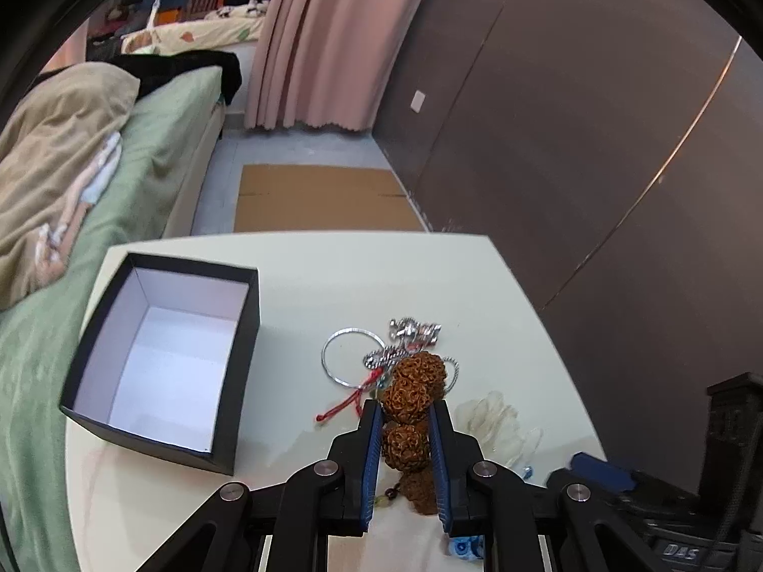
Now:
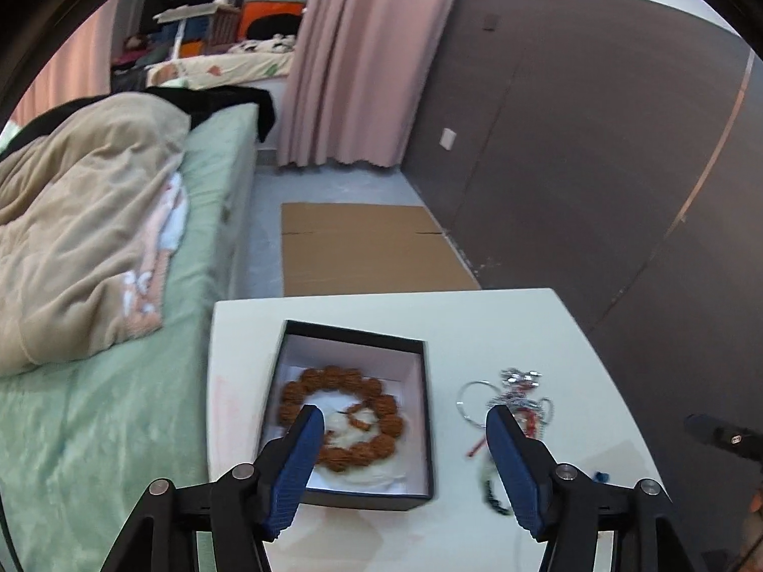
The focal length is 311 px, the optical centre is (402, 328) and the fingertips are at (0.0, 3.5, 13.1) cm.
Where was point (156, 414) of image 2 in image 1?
[44, 355]
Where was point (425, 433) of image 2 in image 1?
[225, 375]
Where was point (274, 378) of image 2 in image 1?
[99, 309]
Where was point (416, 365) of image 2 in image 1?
[244, 298]
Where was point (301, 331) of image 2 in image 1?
[145, 263]
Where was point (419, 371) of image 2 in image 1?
[243, 304]
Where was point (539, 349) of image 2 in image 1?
[468, 308]
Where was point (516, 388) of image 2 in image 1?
[407, 343]
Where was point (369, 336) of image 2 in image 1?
[205, 265]
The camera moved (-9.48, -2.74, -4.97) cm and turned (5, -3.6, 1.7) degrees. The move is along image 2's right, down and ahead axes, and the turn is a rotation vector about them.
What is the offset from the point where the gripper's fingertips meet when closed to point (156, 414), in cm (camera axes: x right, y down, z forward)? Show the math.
In image 1: (44, 355)
Lens distortion: too large to triangulate
Depth ≈ 18.8 cm
Right of the camera ≈ -20.2 cm
Down from the camera ≈ 7.0 cm
From the fingertips = (right, down, depth) − fingertips = (-20.2, 7.0, 18.8) − (0.0, 3.5, 13.1) = (-20.2, 3.5, 5.7) cm
Between the fingers? no
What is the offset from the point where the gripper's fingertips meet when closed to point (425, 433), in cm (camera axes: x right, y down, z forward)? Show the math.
In image 1: (225, 375)
Lens distortion: too large to triangulate
Depth ≈ 19.0 cm
Right of the camera ≈ 1.5 cm
Down from the camera ≈ 6.7 cm
From the fingertips = (right, down, depth) − fingertips = (1.5, 6.7, 19.0) − (0.0, 3.5, 13.1) = (1.5, 3.2, 5.9) cm
Between the fingers? no
